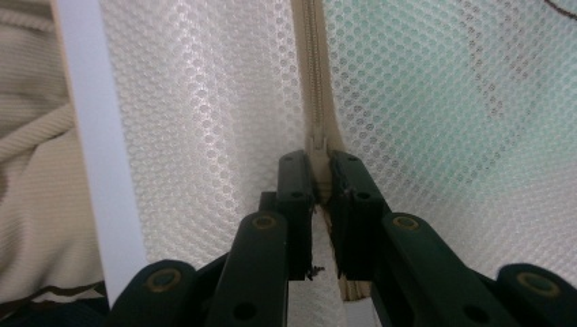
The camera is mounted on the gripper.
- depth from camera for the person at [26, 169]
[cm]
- Somewhere near 17.7 centimeters.
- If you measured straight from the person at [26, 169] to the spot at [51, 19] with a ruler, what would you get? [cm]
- Around 9.3 centimeters.
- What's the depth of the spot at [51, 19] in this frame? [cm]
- The depth is 18.2 centimeters.
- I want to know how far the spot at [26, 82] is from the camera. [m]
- About 0.185 meters.
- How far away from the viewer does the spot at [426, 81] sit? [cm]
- Around 13.3 centimeters.
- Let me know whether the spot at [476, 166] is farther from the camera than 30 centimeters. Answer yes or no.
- No.
